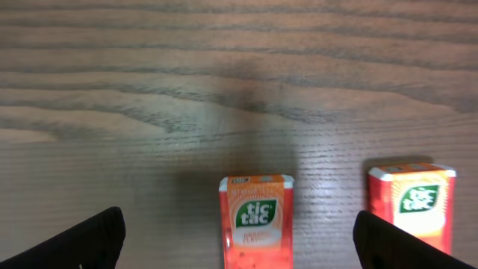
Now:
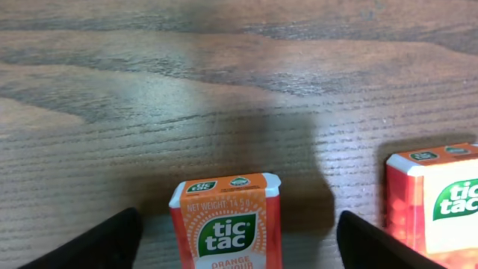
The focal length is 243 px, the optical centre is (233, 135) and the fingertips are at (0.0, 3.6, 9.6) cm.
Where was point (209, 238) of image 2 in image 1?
[244, 215]
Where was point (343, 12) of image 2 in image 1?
[339, 71]
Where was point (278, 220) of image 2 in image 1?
[291, 205]
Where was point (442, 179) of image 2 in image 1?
[404, 184]
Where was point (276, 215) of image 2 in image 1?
[290, 202]
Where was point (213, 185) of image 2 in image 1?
[248, 179]
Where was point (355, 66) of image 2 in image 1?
[347, 106]
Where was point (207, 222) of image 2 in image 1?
[243, 203]
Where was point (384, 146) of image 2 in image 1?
[367, 161]
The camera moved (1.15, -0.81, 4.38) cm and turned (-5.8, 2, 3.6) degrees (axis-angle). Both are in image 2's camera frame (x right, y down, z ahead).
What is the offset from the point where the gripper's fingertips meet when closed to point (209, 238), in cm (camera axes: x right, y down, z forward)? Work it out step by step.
In image 1: (244, 215)
Lens distortion: small
With the camera's turn undone = (244, 215) rotated by (5.8, -2, -3.6) degrees = (239, 188)
Shift in y = 188 - 238 = -50 px
Pixels from centre = 188 - 135 = 53 px
Depth = (focal length * move down - pixels from centre * move ahead) / shift = (243 * (-0.81) - 53 * 4.38) / (-50) = (-196.83 - 232.14) / (-50) = -428.97 / (-50) = 8.6 cm
Right of the camera = (x - centre x) * depth / focal length = (209 - 233) * 8.6 / 243 = -0.8 cm
Down from the camera = (y - centre y) * depth / focal length = (238 - 135) * 8.6 / 243 = 3.6 cm
Offset = (right, down, depth) - fingertips = (-0.8, 3.6, 8.6) - (0.0, 3.6, 9.6) = (-0.8, 0.0, -1.0) cm
Between the fingers? yes
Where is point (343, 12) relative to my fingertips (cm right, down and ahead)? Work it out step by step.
In image 1: (339, 71)
Lens distortion: small
With the camera's turn undone = (339, 71) rotated by (5.8, -2, -3.6) degrees = (327, 39)
Shift in y = 39 - 12 = 27 px
Pixels from centre = 39 - 135 = -96 px
Depth = (focal length * move down - pixels from centre * move ahead) / shift = (243 * (-0.81) - (-96) * 4.38) / 27 = (-196.83 - (-420.48)) / 27 = 223.65 / 27 = 8.3 cm
Right of the camera = (x - centre x) * depth / focal length = (343 - 233) * 8.3 / 243 = 3.8 cm
Down from the camera = (y - centre y) * depth / focal length = (12 - 135) * 8.3 / 243 = -4.2 cm
Offset = (right, down, depth) - fingertips = (3.8, -4.2, 8.3) - (0.0, 3.6, 9.6) = (3.8, -7.8, -1.3) cm
Between the fingers? no
